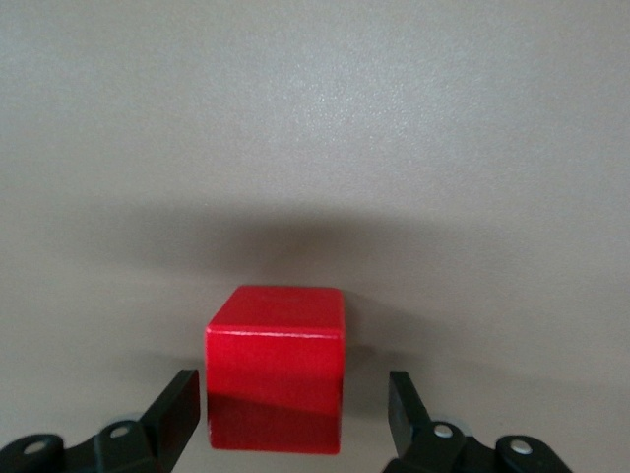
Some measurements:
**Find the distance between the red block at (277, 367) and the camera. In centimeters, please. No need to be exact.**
Maybe 13 centimeters.

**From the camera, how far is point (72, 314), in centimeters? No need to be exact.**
19 centimeters from the camera.

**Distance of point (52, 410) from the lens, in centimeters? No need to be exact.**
Approximately 20 centimeters.

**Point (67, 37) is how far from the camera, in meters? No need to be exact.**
Somewhere near 0.16 meters.

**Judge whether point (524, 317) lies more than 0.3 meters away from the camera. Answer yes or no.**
No

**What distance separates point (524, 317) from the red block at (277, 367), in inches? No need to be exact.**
Estimated: 5 inches.

